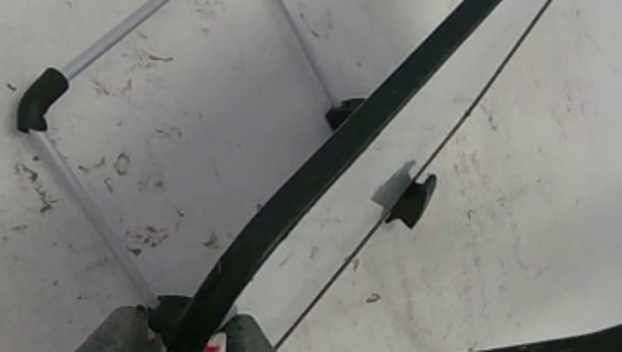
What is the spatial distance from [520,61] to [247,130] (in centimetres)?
25.3

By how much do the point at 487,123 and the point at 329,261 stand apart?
17.1 centimetres

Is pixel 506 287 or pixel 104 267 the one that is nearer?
pixel 104 267

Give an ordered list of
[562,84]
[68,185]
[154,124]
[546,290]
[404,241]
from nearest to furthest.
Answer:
[68,185], [154,124], [404,241], [546,290], [562,84]

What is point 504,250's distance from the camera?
1.695ft

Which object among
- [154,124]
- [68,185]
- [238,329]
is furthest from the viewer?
[154,124]

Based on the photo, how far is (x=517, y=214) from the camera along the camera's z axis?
0.532m

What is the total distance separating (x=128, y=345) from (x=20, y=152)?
0.623ft

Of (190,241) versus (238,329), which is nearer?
(238,329)

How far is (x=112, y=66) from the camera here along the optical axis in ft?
1.039

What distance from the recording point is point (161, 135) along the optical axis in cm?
33.2

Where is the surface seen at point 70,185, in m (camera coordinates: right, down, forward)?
(-0.092, 0.003, 0.294)

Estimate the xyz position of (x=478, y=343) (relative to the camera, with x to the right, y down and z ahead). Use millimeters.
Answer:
(101, 103, 489)

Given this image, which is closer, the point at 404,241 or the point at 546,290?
the point at 404,241

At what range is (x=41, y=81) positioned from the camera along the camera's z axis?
289 millimetres

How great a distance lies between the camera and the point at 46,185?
290 mm

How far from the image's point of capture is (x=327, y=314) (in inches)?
15.53

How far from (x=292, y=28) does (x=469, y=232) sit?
176 mm

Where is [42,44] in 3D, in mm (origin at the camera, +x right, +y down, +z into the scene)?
(-102, -50, 294)

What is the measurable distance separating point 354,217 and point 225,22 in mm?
122

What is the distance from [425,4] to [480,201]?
0.404ft

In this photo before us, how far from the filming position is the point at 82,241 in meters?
0.299

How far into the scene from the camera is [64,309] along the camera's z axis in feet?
0.951
